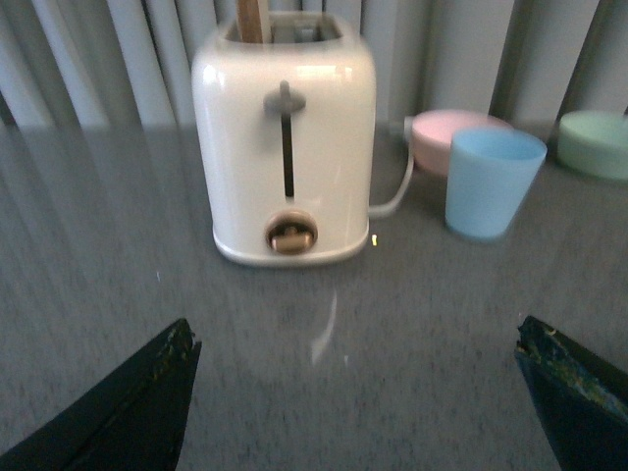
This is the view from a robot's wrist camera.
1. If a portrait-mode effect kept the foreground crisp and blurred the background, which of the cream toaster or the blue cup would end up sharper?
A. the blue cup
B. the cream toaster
B
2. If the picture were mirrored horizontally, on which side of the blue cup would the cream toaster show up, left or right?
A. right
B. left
A
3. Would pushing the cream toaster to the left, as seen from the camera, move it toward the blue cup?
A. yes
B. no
B
